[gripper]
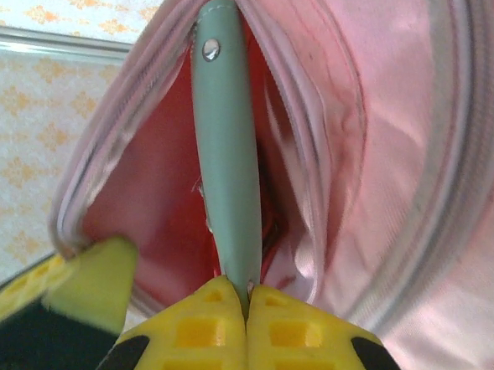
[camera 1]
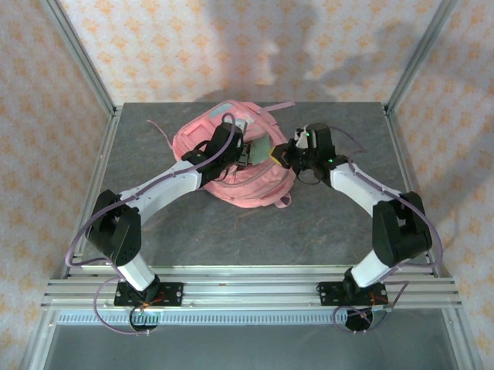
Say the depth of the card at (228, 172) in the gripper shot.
Somewhere near 95 mm.
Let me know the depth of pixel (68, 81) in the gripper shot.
About 685 mm.
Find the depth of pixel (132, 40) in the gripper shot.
Estimated at 707 mm.
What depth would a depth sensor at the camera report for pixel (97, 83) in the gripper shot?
Pixel (97, 83) in the gripper shot sits about 711 mm away.
